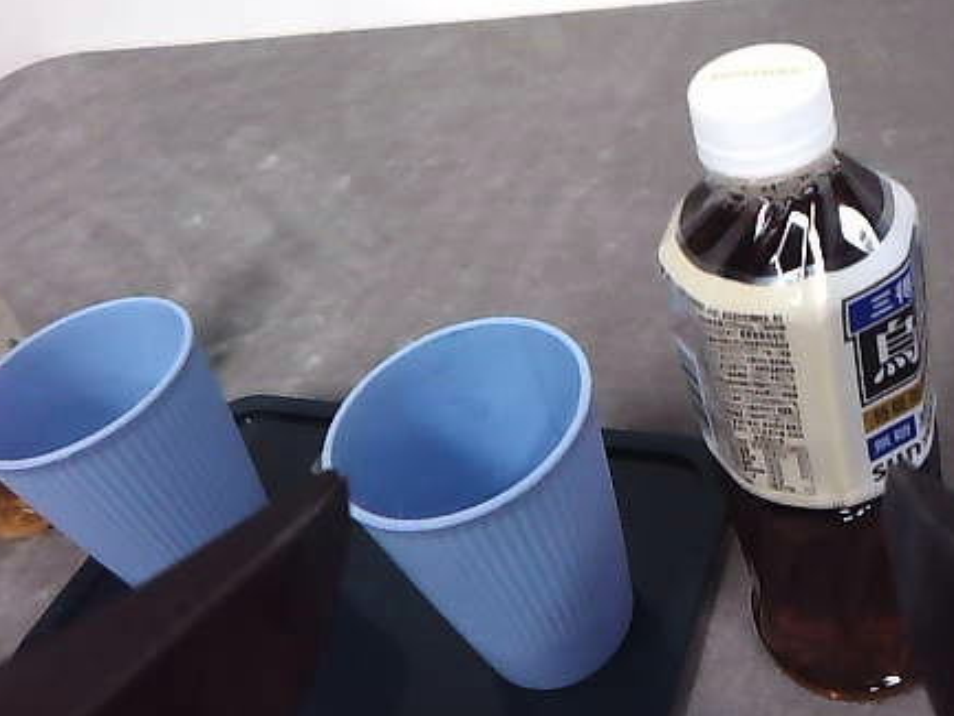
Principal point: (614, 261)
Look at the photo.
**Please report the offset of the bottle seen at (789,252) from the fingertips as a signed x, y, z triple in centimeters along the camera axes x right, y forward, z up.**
(3.6, 8.9, 3.2)

